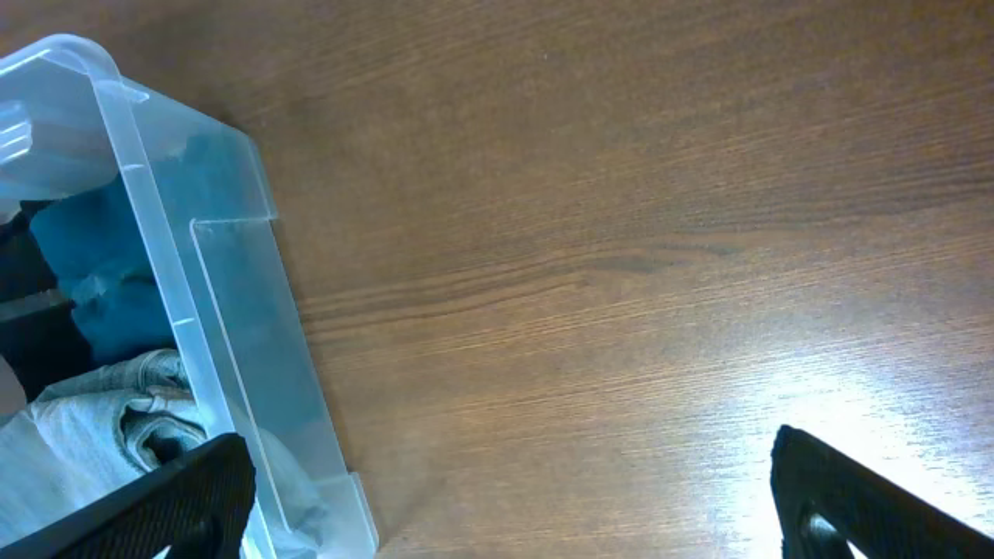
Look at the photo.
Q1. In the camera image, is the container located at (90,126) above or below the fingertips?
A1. above

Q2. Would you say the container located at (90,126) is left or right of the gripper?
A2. left

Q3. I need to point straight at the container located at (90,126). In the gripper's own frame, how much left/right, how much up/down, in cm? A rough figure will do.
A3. left by 25, up by 3

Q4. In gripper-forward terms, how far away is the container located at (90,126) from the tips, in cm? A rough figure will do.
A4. 25

